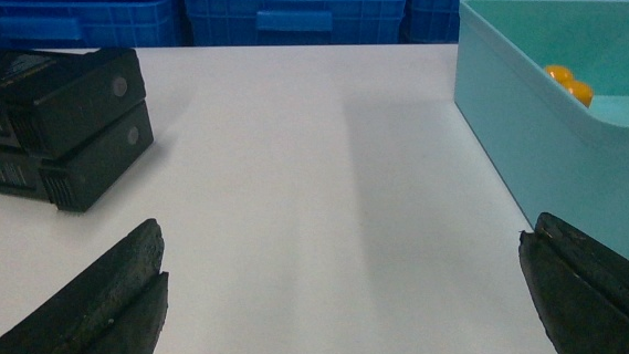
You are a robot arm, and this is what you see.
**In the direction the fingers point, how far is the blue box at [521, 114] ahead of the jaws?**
Approximately 18.2 cm

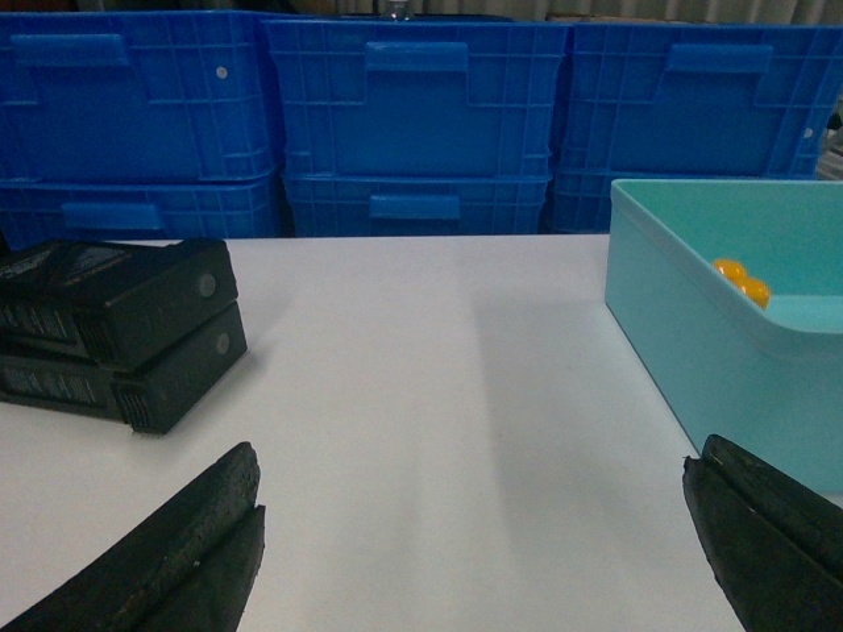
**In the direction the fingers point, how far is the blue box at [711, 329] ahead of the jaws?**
Approximately 15.2 cm

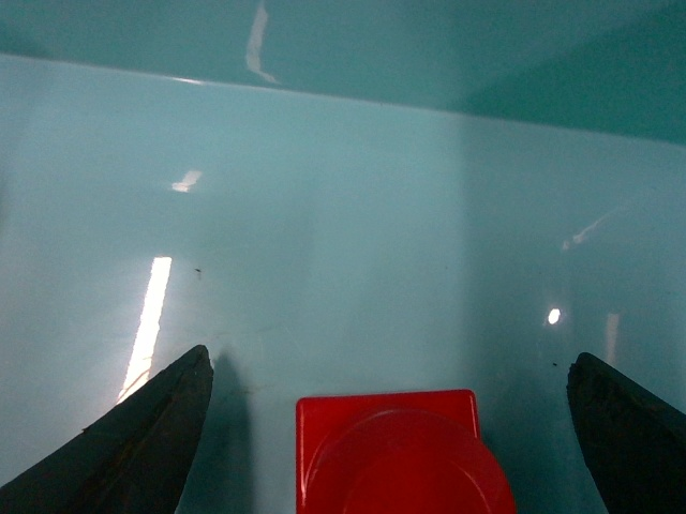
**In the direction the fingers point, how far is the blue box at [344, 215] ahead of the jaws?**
Approximately 3.2 cm

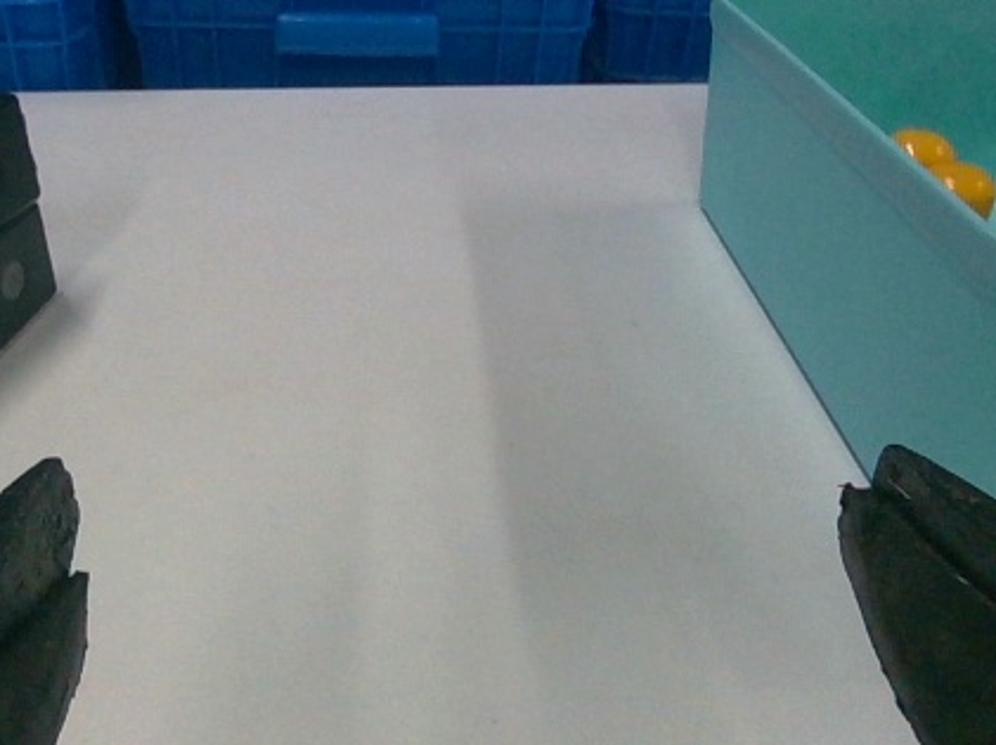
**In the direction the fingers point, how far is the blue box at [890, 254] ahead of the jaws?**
Approximately 15.2 cm

